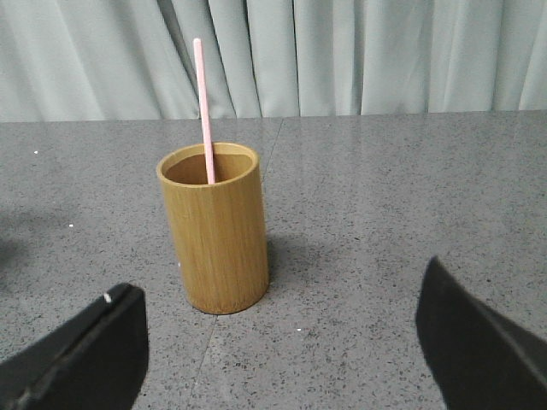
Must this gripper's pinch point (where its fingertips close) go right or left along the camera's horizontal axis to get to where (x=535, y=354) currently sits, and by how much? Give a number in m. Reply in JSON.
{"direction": "right", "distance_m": 0.044}

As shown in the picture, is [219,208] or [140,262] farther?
[140,262]

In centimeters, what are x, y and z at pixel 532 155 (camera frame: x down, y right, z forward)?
(-5.4, 35.3, 57.4)

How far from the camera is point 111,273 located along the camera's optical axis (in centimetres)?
43.0

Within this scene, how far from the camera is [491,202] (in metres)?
0.49

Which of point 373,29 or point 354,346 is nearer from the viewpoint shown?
point 354,346

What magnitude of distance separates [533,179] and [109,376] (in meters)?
0.56

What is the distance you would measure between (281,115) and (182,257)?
0.47 metres

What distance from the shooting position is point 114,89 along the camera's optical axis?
2.607 ft

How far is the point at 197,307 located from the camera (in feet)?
1.24

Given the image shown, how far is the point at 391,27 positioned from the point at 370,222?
36.5cm

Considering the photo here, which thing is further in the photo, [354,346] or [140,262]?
[140,262]

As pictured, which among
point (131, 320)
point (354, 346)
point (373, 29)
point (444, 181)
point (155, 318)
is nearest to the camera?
point (131, 320)

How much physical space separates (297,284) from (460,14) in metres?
0.51

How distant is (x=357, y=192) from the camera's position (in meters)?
0.53

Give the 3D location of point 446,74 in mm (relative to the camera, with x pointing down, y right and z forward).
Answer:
(-199, 290, 700)

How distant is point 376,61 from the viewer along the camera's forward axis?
2.288 ft

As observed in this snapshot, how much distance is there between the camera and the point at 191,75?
75.4 cm

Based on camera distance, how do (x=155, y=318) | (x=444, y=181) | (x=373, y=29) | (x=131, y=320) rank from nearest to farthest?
(x=131, y=320) < (x=155, y=318) < (x=444, y=181) < (x=373, y=29)

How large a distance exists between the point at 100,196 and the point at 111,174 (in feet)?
0.21

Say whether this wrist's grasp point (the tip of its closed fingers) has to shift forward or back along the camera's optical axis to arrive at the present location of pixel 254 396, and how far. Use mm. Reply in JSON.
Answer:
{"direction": "forward", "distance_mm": 185}

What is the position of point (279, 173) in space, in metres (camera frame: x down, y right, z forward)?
(-0.030, 0.012, 0.586)

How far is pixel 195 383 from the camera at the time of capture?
0.32 meters

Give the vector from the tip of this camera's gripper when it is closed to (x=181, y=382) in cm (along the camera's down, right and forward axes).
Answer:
(10.8, -6.9, 20.0)

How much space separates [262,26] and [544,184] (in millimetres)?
469

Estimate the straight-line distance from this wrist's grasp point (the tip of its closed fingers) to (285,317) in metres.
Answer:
0.26

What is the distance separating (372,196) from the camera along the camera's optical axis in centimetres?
51.9
